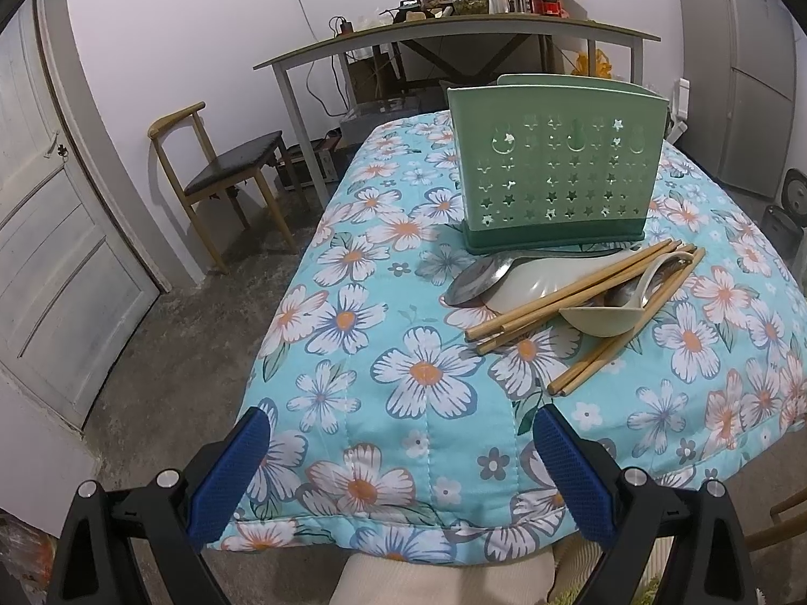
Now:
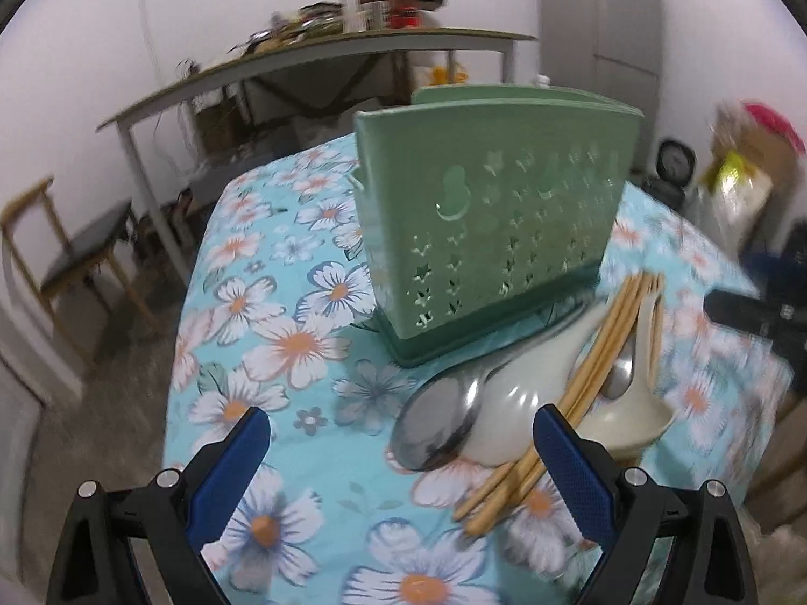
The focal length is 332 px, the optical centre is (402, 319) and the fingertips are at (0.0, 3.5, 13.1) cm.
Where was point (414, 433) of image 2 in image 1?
[460, 286]
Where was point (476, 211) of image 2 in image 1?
[521, 151]
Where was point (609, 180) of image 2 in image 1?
[635, 148]
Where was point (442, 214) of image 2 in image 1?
[496, 150]
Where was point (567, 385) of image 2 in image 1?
[575, 281]
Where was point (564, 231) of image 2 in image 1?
[599, 183]
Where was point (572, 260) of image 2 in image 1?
[611, 211]
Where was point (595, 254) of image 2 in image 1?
[636, 213]
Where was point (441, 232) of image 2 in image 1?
[497, 160]
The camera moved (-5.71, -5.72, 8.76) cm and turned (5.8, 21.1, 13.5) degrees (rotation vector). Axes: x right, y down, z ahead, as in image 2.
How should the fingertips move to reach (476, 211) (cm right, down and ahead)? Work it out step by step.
In image 1: (521, 151)
Lens distortion: too large to triangulate
Estimated depth ≈ 14.2 cm
Right of the camera ≈ 3.3 cm
Down from the camera ≈ -4.9 cm
Offset = (right, down, depth) − fingertips = (3.3, -4.9, 14.2) − (0.0, 3.5, 13.1) = (3.3, -8.4, 1.1) cm
Between the fingers? no
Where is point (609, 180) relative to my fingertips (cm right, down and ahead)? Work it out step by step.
In image 1: (635, 148)
Lens distortion: too large to triangulate
Estimated depth ≈ 16.6 cm
Right of the camera ≈ 13.1 cm
Down from the camera ≈ -8.8 cm
Offset = (right, down, depth) − fingertips = (13.1, -8.8, 16.6) − (0.0, 3.5, 13.1) = (13.1, -12.3, 3.5) cm
Between the fingers? no
